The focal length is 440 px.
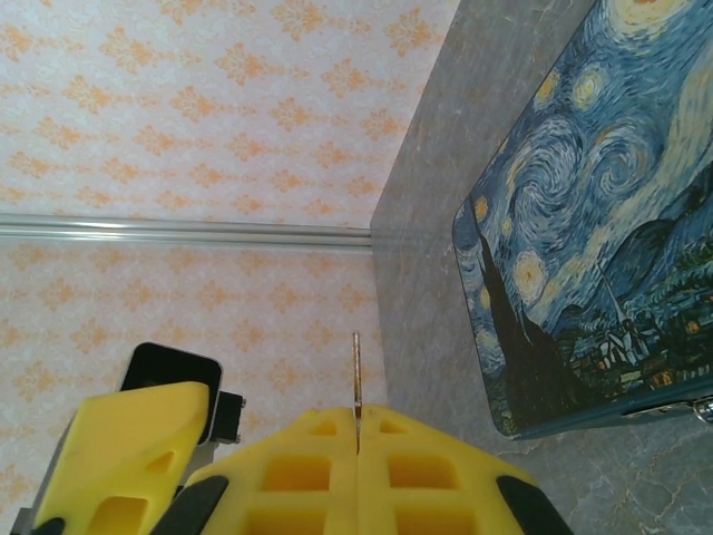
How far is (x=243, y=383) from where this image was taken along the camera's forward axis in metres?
0.706

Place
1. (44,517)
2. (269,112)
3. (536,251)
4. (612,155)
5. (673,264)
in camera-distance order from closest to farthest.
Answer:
(44,517), (673,264), (612,155), (536,251), (269,112)

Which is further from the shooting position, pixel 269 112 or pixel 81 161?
pixel 81 161

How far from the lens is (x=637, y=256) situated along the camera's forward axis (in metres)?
0.133

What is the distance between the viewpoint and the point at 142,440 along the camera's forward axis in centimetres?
10.1

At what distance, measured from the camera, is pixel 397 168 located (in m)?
0.644

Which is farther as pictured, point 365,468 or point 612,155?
point 612,155

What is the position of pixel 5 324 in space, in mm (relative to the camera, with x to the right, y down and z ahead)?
(-559, 96, 677)

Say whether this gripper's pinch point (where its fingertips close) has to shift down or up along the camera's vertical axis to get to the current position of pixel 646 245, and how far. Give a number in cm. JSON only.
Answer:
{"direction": "up", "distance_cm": 4.1}

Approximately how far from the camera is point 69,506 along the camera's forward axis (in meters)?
0.094

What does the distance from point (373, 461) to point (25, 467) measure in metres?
0.755

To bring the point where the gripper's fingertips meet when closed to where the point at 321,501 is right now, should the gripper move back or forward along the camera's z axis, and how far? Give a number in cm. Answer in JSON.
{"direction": "back", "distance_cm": 3.4}

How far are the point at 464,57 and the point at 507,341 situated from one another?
13.02 inches

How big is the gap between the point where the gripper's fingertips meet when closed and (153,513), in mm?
56

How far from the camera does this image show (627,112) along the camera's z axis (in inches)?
5.39

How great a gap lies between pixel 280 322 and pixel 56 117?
0.438 metres

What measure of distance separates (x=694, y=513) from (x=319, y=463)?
20.9cm

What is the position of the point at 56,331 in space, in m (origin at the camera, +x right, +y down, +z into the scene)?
(-0.486, 0.108, 0.687)

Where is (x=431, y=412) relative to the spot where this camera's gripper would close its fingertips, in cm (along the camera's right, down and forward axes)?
(7.9, 13.3, 39.6)

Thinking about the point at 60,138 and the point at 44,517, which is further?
the point at 60,138

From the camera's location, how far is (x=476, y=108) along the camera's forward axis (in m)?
0.401

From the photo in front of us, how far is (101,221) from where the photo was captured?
0.756 metres

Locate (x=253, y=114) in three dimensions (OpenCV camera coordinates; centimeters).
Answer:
(-14.4, -20.0, 58.0)

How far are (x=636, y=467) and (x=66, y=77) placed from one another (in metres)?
0.654

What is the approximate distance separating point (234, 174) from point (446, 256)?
15.40 inches

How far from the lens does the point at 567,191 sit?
0.165 m

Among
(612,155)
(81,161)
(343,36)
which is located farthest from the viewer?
(81,161)
